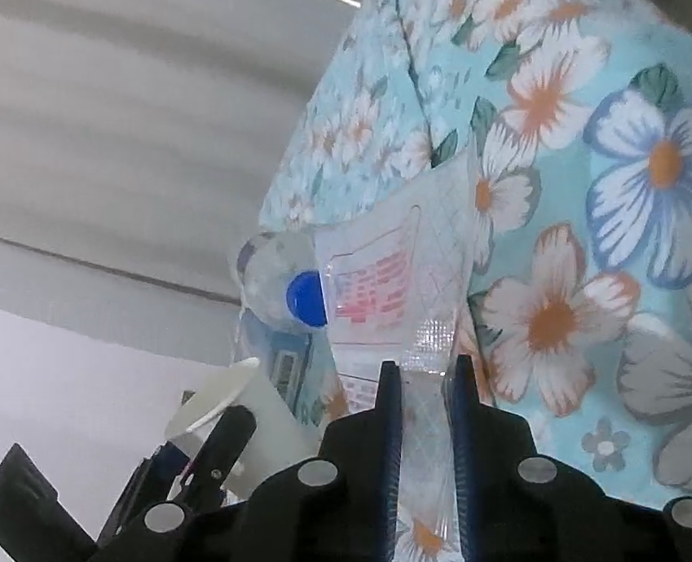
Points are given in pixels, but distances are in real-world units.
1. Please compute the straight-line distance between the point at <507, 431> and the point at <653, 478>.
~2.5 in
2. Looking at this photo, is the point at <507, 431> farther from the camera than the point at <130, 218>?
no
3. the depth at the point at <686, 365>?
4.3 in or so.
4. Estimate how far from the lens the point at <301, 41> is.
Looks like 44.7 in.
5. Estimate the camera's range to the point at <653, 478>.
4.4 in, roughly.
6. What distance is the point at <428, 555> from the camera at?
I'd say 7.3 in.
